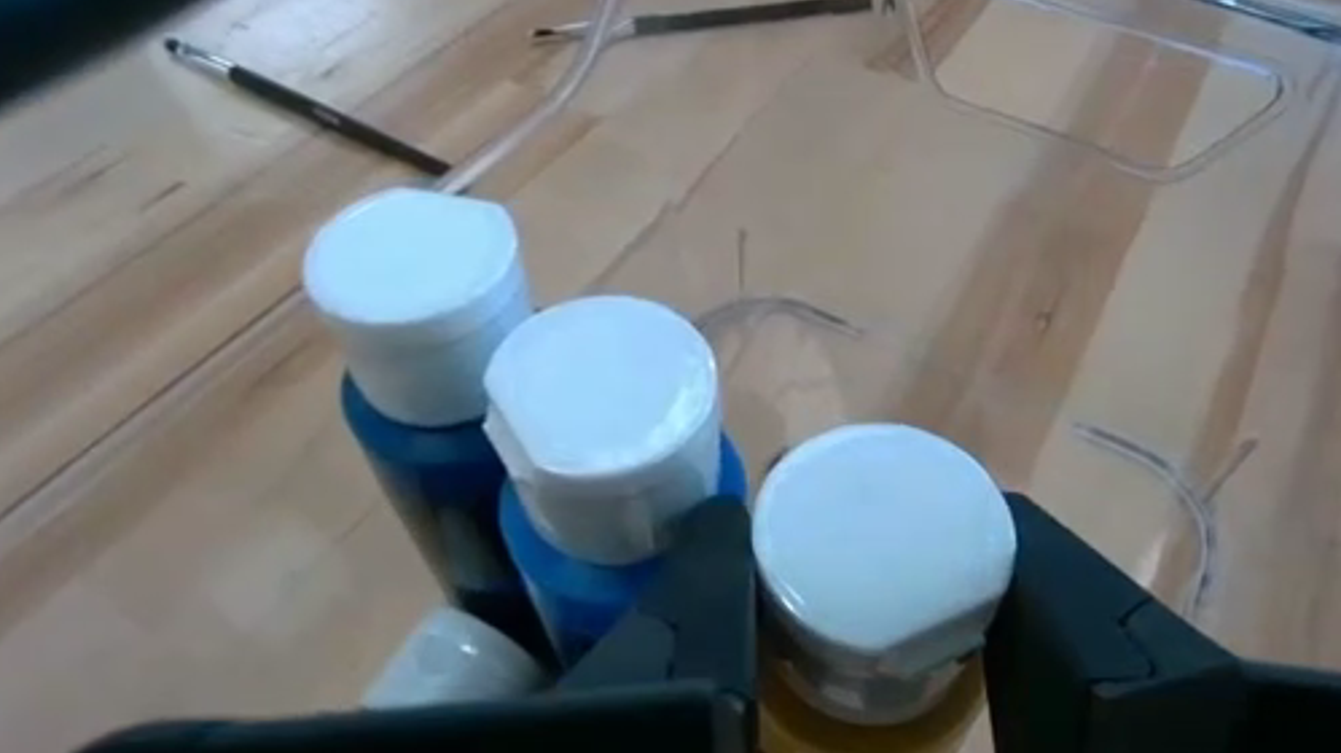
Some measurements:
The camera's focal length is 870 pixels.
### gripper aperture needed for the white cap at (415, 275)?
I'd put it at 24 mm.

